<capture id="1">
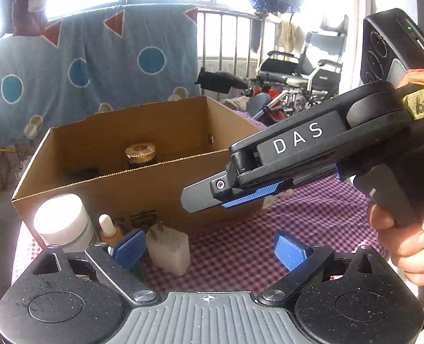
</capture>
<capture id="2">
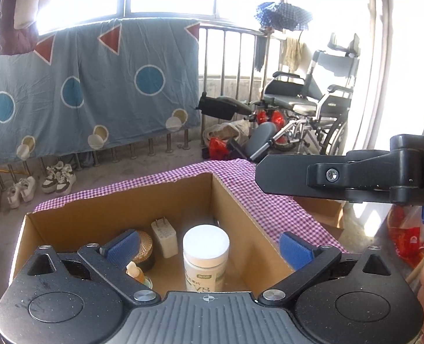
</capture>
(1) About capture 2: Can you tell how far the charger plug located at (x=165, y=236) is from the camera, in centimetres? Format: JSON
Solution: {"answer_cm": 28.8}
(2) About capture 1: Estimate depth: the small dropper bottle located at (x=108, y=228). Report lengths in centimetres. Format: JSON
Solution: {"answer_cm": 16.3}
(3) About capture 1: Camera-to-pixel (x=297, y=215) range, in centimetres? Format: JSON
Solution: {"answer_cm": 29.1}
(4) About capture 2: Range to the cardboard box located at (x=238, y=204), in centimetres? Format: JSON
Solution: {"answer_cm": 26.6}
